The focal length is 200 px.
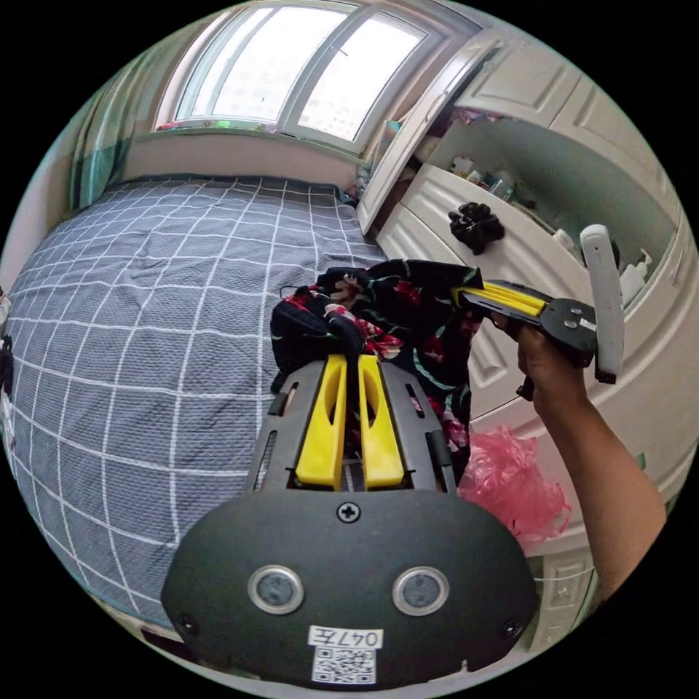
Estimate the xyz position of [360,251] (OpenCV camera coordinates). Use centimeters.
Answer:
(3.7, -50.1, 91.6)

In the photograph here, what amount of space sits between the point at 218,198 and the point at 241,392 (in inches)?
44.14

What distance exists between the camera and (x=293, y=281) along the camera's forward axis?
0.652 m

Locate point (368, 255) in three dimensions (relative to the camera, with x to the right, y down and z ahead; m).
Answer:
(0.072, -0.476, 0.912)

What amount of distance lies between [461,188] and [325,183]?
3.443 feet

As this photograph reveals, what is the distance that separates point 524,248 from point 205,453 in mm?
876

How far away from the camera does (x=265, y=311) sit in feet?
1.785

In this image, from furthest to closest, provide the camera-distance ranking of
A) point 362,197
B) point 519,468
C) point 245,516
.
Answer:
point 362,197, point 519,468, point 245,516

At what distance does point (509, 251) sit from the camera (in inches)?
16.52

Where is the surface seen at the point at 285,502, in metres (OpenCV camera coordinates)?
(-0.020, 0.043, 0.049)

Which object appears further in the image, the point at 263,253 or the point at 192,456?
the point at 263,253

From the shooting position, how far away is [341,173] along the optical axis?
1.090m

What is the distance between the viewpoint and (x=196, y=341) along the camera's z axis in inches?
16.16

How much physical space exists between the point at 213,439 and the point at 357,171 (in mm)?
1665

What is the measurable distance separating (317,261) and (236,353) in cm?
50.0

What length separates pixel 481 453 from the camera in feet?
1.238

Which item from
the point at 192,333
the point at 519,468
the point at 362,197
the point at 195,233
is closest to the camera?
the point at 519,468

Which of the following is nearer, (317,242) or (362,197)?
(317,242)

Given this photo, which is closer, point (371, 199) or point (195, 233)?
point (195, 233)

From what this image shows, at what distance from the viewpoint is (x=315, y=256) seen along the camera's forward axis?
2.507 ft

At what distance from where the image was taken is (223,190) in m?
0.831

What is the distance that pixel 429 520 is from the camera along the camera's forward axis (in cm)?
4.4

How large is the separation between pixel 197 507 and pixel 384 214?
1.273 m
